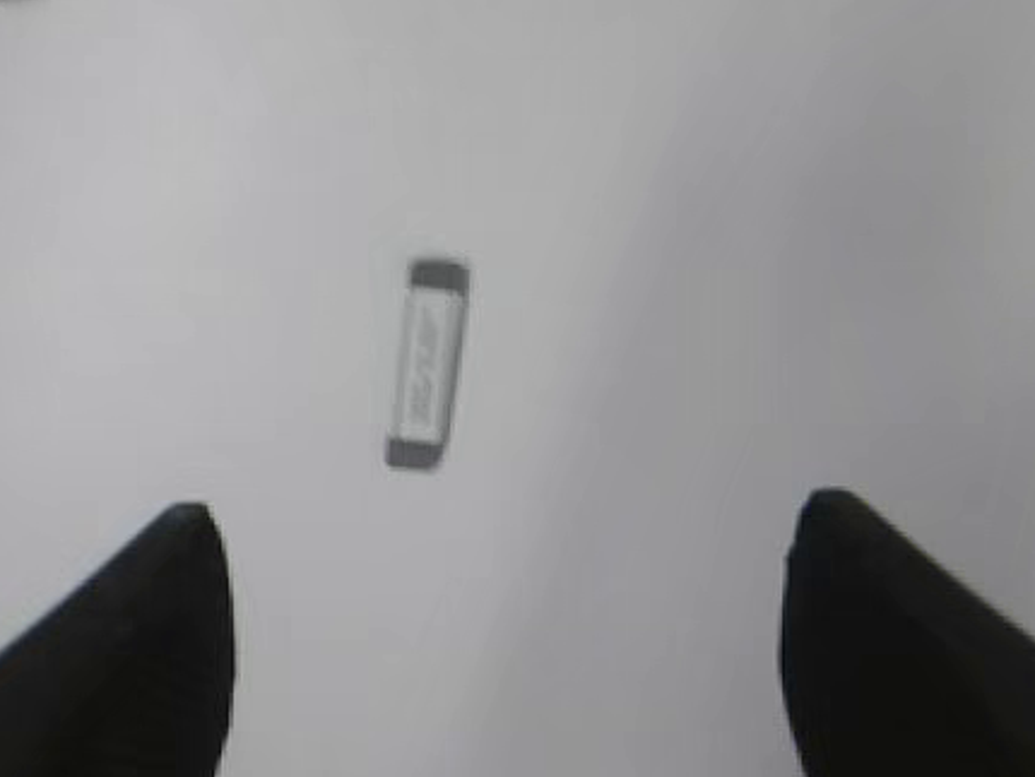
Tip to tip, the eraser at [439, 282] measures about 6 centimetres.
